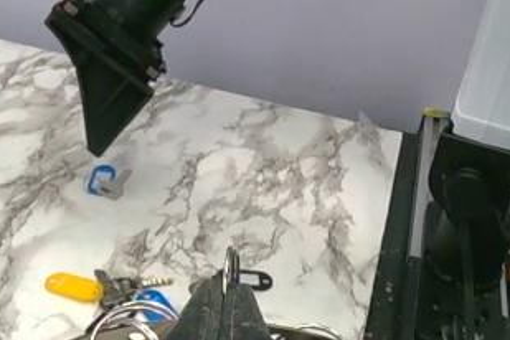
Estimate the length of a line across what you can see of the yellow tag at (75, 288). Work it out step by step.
Real span ≈ 4.8 cm
Endpoints: (47, 281), (103, 295)
Span in pixels = √((103 − 47)² + (295 − 281)²) = 58 px
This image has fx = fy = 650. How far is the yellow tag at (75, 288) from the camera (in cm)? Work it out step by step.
Distance from the camera = focal length × real span / span in pixels = 650 × 4.8 / 58 = 53.8 cm
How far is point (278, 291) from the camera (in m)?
0.542
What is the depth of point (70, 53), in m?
0.518
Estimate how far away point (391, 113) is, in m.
0.835
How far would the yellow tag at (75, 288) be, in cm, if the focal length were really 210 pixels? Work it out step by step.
Distance from the camera = focal length × real span / span in pixels = 210 × 4.8 / 58 = 17.4 cm
